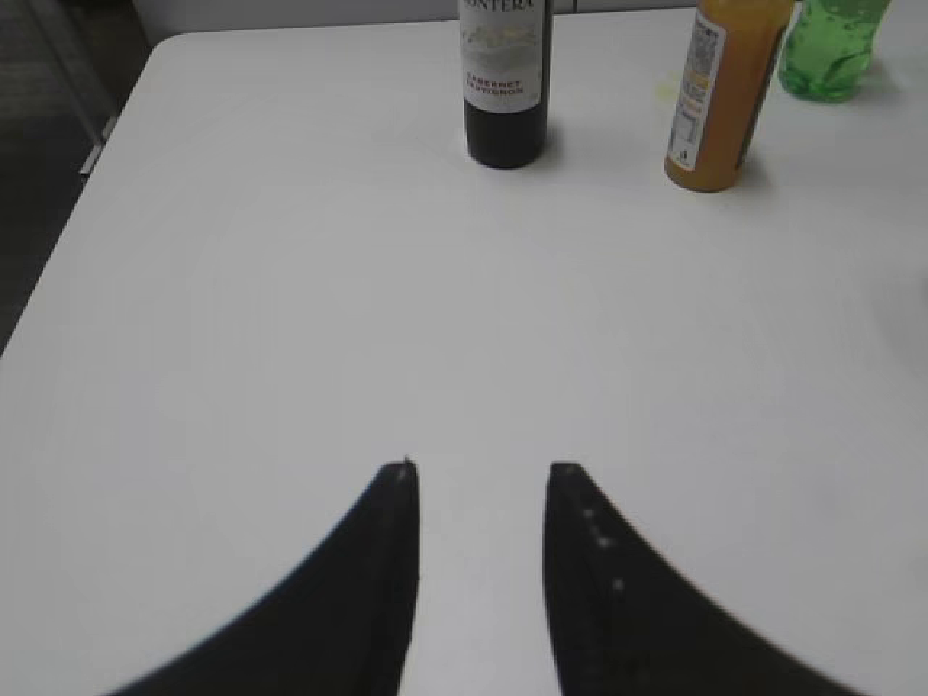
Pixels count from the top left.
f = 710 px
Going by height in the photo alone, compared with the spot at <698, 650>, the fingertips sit higher.
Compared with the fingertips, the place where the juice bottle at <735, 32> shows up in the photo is higher.
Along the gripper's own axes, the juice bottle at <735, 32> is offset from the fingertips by 148mm right, 86mm up and 340mm forward.
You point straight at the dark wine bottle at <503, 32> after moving 17mm right and 88mm up.
